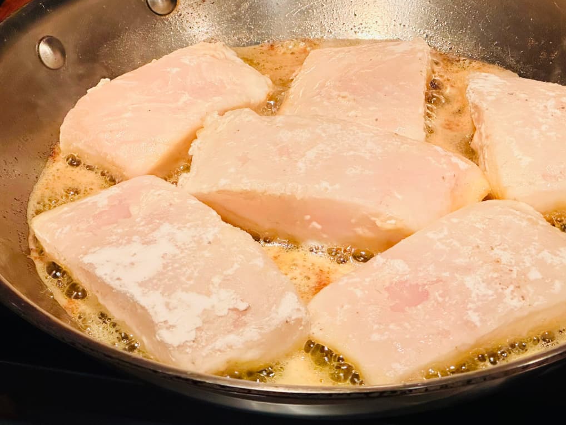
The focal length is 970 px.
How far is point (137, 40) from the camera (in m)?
0.45
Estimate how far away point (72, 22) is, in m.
0.42
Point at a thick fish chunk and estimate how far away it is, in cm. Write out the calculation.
Pixel: (326, 178)
Opposite edges: (192, 165), (483, 194)
Size in the image = sqrt((483 - 192)^2 + (194 - 165)^2) = 292 px
True size ≈ 11.0 cm
Depth = focal length * true size / size in the image = 970 * 11.0 / 292 = 36.5 cm
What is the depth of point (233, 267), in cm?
33.5
